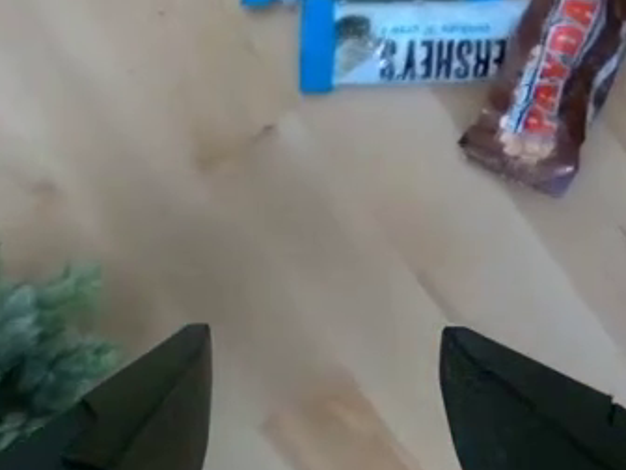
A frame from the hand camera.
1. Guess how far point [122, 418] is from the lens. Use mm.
Point [122, 418] sits about 68 millimetres away.
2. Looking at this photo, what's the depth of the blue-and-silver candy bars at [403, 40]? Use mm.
Depth: 219 millimetres.
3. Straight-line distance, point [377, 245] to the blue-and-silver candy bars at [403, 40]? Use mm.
Approximately 76 millimetres.
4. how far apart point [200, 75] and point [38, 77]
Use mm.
I get 64 millimetres.
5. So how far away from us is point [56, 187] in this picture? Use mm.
Around 235 millimetres.
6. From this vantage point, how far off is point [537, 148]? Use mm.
Depth: 214 millimetres.
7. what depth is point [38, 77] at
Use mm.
Roughly 231 millimetres from the viewpoint.
